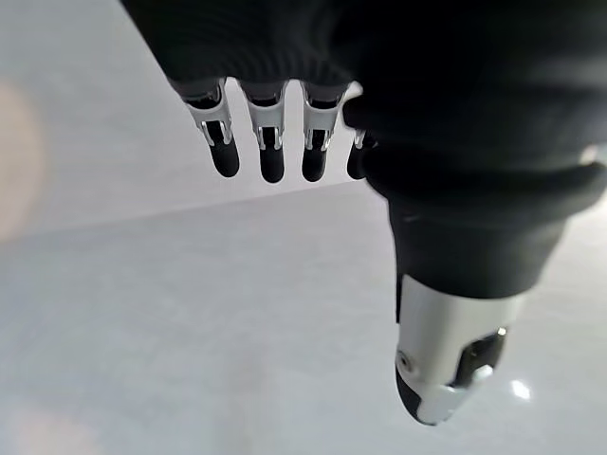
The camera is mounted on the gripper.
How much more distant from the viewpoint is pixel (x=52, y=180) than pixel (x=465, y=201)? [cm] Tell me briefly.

Just about 77.8 cm.

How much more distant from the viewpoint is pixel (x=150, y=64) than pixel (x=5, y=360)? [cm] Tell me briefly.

Just about 17.3 cm.

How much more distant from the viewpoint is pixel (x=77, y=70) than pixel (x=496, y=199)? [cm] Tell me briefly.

Just about 64.3 cm.

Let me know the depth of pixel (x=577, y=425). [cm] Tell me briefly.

56.6 cm, roughly.

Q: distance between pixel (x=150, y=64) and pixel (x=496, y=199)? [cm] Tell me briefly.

About 91.7 cm apart.

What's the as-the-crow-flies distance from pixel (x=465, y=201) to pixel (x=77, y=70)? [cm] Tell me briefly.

Roughly 96.2 cm in a straight line.

